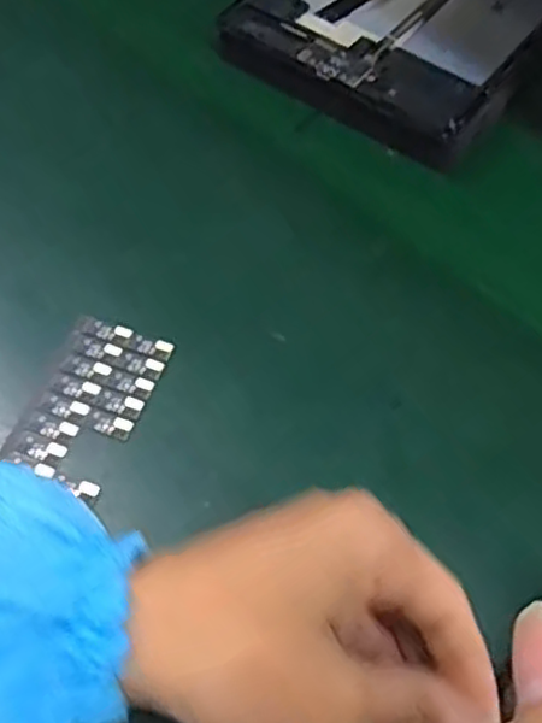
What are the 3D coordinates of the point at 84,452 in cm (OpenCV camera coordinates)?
(-7.6, 3.7, 33.0)

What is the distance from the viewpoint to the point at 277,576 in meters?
0.223

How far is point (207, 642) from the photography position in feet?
0.697

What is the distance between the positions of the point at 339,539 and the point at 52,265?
0.205 m

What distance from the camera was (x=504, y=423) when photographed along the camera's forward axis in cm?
35.2

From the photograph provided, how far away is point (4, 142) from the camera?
1.316ft

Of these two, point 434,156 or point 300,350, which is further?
point 434,156

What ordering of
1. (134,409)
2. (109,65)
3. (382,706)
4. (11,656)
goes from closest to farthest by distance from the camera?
(11,656) → (382,706) → (134,409) → (109,65)

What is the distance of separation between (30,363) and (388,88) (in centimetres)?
22.9

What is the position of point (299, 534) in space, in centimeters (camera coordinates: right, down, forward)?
(0.8, 4.9, 23.0)

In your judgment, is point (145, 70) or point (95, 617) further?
point (145, 70)

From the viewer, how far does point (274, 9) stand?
0.450 m

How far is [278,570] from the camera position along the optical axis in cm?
22.4

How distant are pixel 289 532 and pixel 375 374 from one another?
14.0cm

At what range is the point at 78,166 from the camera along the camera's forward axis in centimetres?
40.0

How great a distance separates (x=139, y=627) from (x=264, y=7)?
0.363 m

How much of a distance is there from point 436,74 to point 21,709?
0.365m

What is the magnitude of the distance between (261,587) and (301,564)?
0.013 meters

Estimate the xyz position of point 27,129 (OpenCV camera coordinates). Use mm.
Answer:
(-125, -119, 407)

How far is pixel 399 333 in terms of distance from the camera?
1.210ft

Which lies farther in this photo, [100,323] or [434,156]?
[434,156]

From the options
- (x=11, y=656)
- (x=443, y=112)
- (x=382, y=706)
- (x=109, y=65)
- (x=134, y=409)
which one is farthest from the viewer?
(x=109, y=65)

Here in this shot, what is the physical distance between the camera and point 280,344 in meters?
0.359
